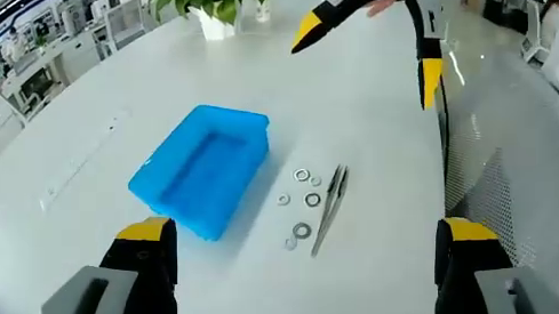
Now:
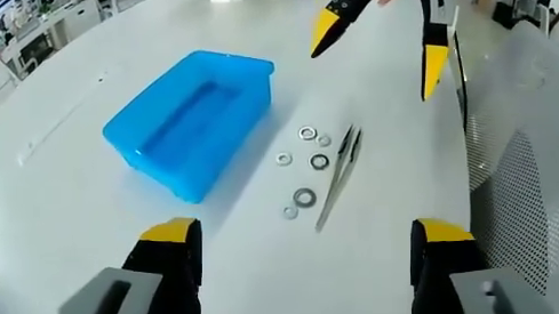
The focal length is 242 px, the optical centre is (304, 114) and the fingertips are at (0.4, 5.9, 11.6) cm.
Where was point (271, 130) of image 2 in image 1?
[271, 175]
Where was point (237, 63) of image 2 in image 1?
[236, 117]
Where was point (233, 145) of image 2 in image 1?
[239, 192]
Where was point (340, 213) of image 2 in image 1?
[331, 241]
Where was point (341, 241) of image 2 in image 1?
[334, 264]
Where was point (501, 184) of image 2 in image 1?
[474, 203]
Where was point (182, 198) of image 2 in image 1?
[203, 237]
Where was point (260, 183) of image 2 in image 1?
[264, 221]
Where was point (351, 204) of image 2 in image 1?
[339, 234]
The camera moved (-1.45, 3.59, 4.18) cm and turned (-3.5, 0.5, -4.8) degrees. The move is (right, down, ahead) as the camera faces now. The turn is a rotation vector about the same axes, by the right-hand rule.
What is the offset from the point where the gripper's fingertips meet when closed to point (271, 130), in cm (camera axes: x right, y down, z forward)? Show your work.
Same point in image 1: (271, 175)
Lens distortion: small
Without the rotation = (271, 175) rotated by (3.5, -0.5, 4.8) degrees = (265, 157)
Shift in y = 157 - 130 = 27 px
Pixels from centre = 157 - 114 = 43 px
Depth = (focal length * move down - pixels from centre * move ahead) / shift = (242 * 3.59 - 43 * 4.18) / 27 = (868.78 - 179.74) / 27 = 689.04 / 27 = 25.5 cm
Right of the camera = (x - centre x) * depth / focal length = (271 - 304) * 25.5 / 242 = -3.5 cm
Down from the camera = (y - centre y) * depth / focal length = (130 - 114) * 25.5 / 242 = 1.7 cm
From the fingertips = (right, down, depth) - fingertips = (-3.5, 1.7, 25.5) - (0.4, 5.9, 11.6) = (-3.9, -4.2, 13.9) cm
Between the fingers? no
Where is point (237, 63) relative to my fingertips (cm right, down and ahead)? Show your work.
Same point in image 1: (236, 117)
Lens distortion: too large to triangulate
Depth ≈ 27.3 cm
Right of the camera ≈ -7.9 cm
Down from the camera ≈ -6.0 cm
From the fingertips = (right, down, depth) - fingertips = (-7.9, -6.0, 27.3) - (0.4, 5.9, 11.6) = (-8.3, -11.9, 15.7) cm
Between the fingers? no
